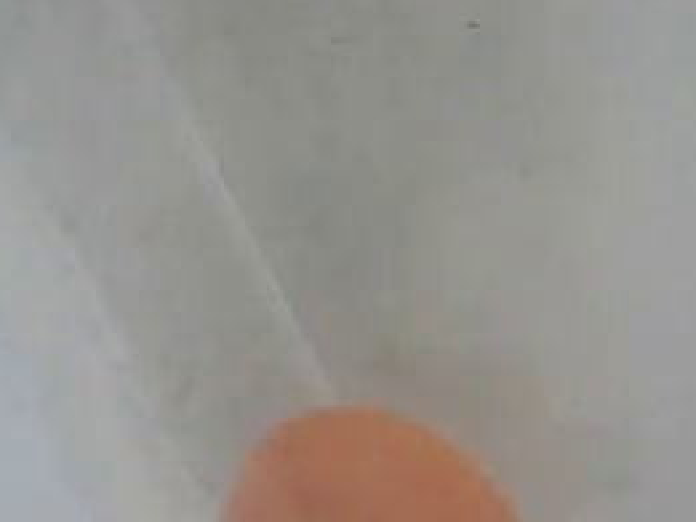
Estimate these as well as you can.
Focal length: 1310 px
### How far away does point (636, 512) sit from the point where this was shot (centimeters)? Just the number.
21.1

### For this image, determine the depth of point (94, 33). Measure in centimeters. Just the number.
20.4

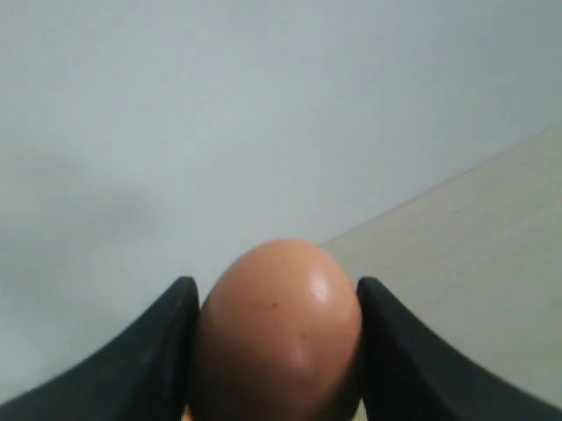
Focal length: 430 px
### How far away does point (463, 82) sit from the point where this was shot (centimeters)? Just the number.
48.3

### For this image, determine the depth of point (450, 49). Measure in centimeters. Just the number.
46.6

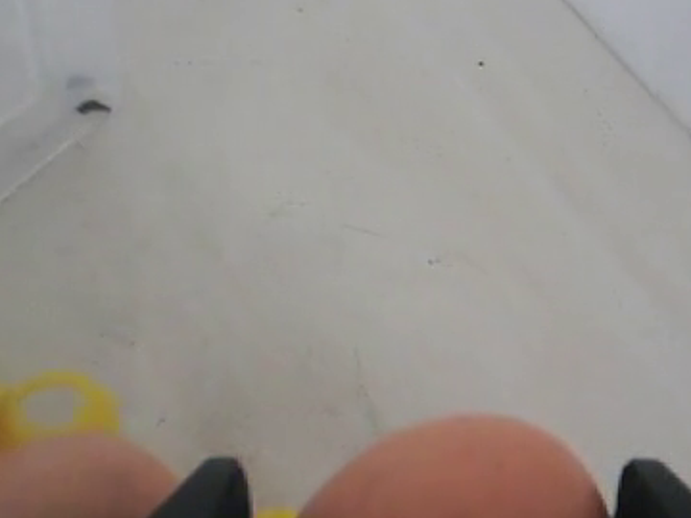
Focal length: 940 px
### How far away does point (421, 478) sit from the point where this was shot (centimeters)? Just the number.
10.2

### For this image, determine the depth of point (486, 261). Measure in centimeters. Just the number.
26.8

